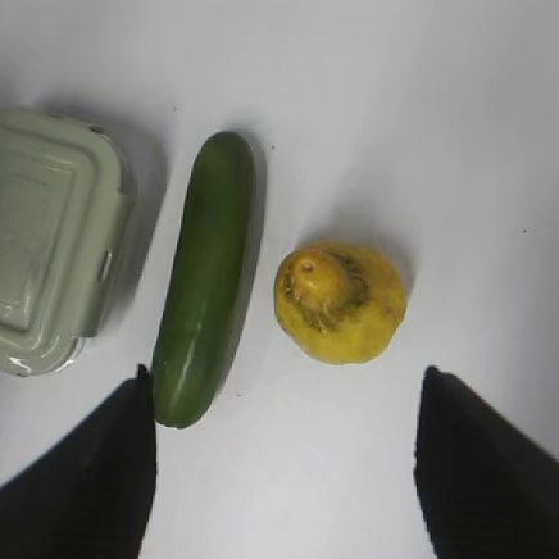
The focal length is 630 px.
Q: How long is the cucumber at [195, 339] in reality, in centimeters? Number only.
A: 17.6
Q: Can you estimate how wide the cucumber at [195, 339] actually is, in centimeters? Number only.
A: 4.2
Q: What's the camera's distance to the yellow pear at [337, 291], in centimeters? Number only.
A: 30.6
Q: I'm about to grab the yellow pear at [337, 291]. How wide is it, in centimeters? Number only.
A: 7.0
